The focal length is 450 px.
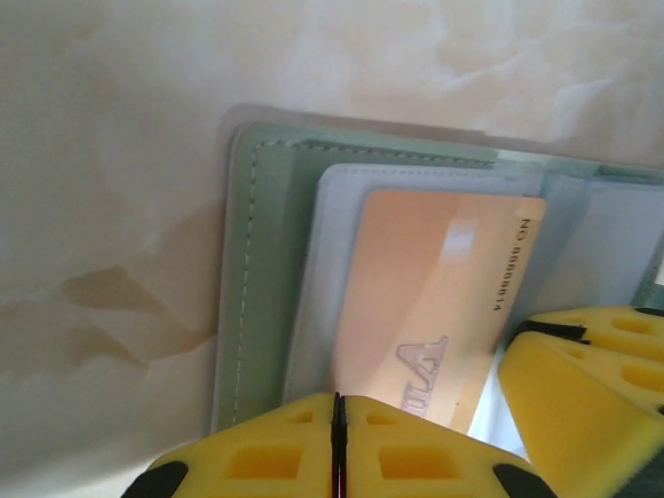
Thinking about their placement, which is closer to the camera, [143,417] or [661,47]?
[143,417]

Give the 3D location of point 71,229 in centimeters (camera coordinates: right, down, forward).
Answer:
(-3.7, -0.3, 6.5)

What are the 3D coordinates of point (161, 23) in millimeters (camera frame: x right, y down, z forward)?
(-23, -30, 61)

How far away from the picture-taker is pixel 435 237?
9.4 centimetres

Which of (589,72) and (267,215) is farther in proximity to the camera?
(589,72)

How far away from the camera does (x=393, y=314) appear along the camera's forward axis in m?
0.095

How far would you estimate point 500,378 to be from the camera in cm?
12.1

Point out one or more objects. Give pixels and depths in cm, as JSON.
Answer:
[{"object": "pale grey-green book-like card holder", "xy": [244, 271], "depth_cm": 8.0}, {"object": "gold-orange plastic card", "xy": [436, 295], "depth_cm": 10.0}]

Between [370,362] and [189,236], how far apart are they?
47 mm

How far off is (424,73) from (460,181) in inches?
0.93

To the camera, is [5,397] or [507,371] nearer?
[5,397]

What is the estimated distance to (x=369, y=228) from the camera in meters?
0.085

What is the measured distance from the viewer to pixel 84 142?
0.061 m

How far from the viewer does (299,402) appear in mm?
84

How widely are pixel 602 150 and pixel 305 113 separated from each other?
9.3cm

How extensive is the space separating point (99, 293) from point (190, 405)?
0.030 m

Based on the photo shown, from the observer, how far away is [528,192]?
4.22 inches

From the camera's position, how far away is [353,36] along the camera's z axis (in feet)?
0.245
